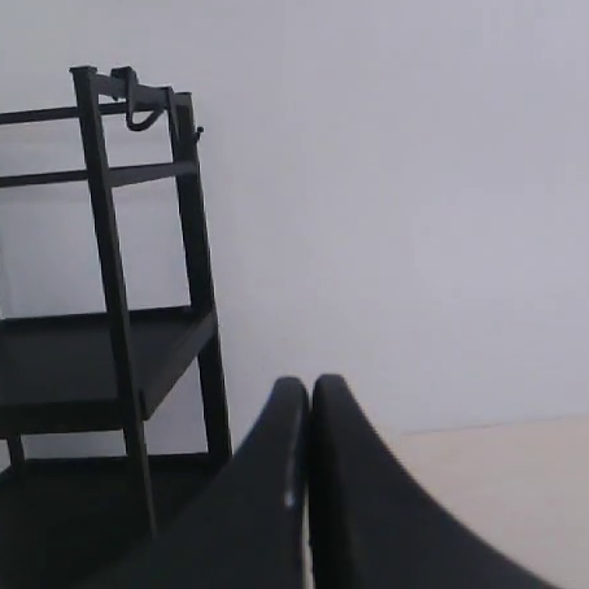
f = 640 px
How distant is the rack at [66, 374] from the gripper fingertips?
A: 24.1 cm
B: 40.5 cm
B: 40.5 cm
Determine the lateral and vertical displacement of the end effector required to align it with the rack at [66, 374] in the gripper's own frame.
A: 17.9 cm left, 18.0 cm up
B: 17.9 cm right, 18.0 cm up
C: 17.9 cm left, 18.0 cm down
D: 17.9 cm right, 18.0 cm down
C: 17.9 cm left, 18.0 cm down
